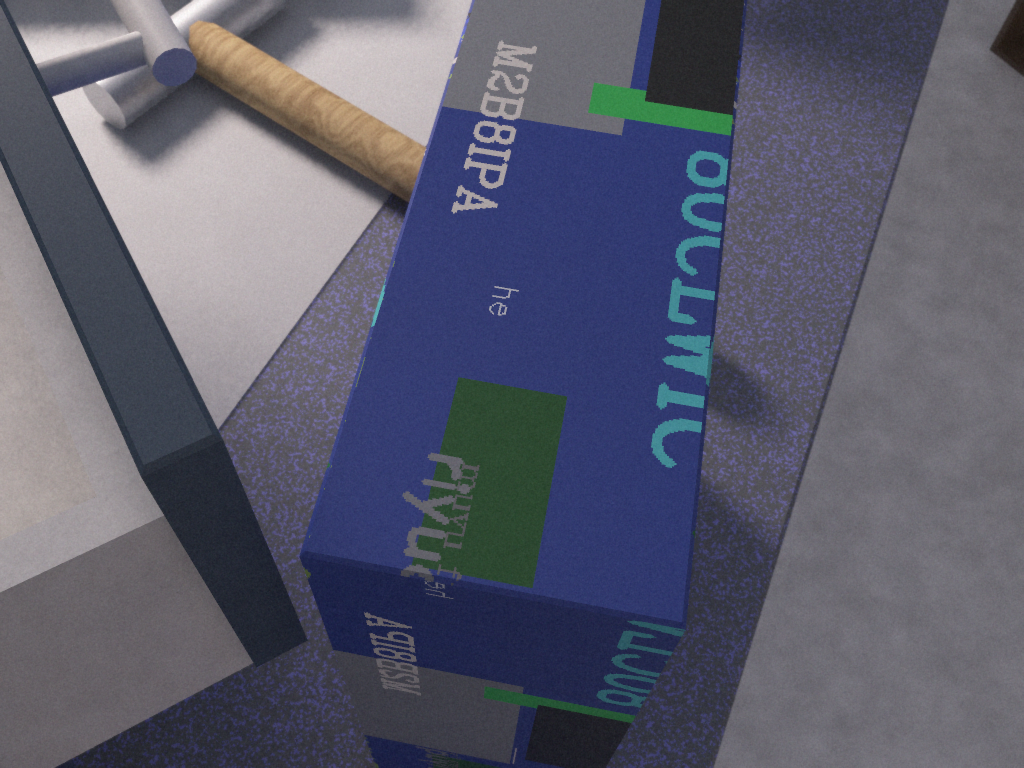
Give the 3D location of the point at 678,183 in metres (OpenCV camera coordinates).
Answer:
(0.033, -0.039, 0.203)

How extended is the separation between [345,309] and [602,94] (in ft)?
0.781

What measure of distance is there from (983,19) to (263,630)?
85.15 inches

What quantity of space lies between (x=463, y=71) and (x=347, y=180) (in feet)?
0.862

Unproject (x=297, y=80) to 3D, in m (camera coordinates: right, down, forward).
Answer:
(-0.097, -0.137, 0.466)

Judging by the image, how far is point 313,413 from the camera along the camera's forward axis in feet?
1.338

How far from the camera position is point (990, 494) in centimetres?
146.1

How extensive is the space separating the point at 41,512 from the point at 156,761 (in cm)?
13.8

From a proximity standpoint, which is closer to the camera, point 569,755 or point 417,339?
point 417,339

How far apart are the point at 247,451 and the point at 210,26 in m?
0.215

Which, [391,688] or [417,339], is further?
[391,688]

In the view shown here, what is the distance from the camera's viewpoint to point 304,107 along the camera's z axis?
461 millimetres

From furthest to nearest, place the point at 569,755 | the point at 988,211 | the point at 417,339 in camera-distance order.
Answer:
the point at 988,211 > the point at 569,755 > the point at 417,339

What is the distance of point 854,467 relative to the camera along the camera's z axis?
1475 mm

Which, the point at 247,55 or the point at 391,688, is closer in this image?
the point at 391,688

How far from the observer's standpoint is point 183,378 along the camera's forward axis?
0.150 m

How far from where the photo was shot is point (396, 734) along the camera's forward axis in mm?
257

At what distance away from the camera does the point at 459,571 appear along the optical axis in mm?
160

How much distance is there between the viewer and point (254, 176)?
0.469 m

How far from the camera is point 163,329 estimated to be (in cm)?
15.4

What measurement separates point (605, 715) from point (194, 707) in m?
0.193

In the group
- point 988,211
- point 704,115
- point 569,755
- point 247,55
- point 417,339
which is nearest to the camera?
point 417,339

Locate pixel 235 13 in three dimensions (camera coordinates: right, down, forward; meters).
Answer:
(-0.132, -0.177, 0.494)
